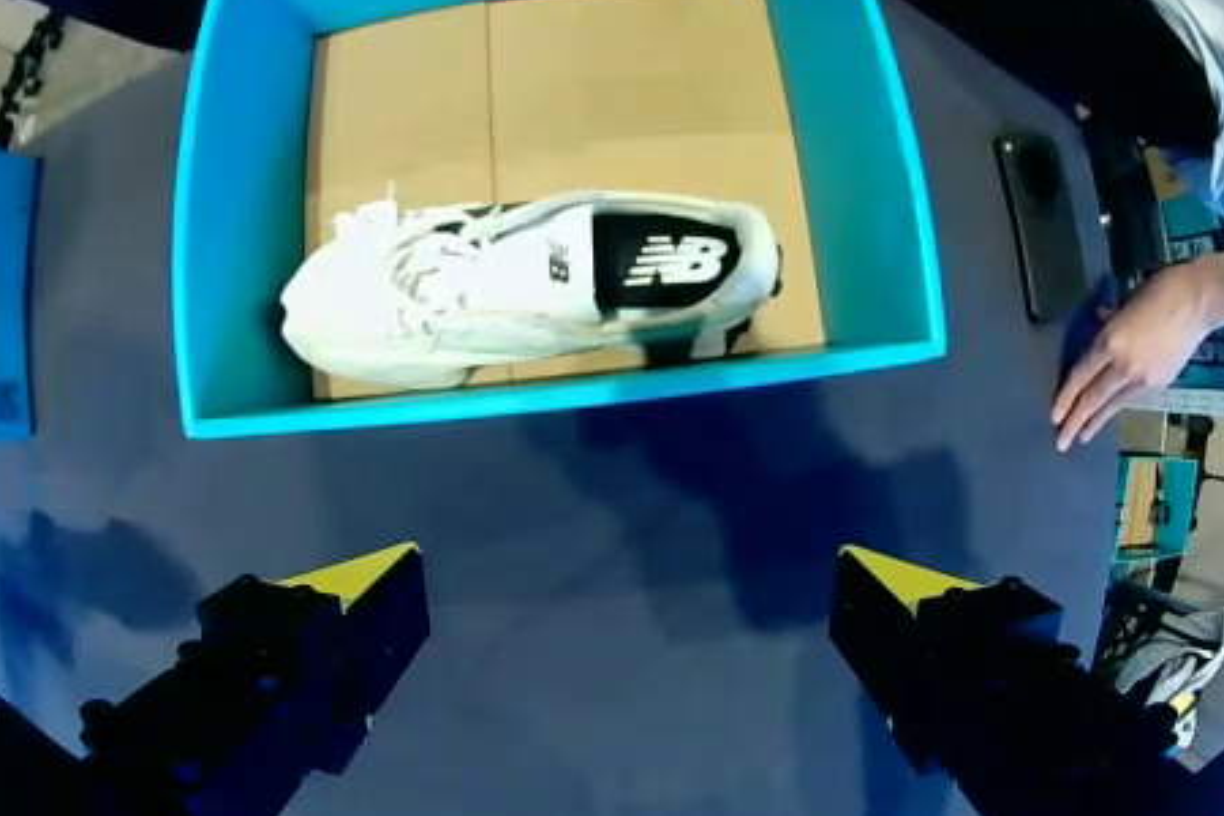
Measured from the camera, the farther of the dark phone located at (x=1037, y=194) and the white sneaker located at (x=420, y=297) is the dark phone.
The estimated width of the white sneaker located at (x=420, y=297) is 7.7 cm.
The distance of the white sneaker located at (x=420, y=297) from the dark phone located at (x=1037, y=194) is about 47.2 cm.
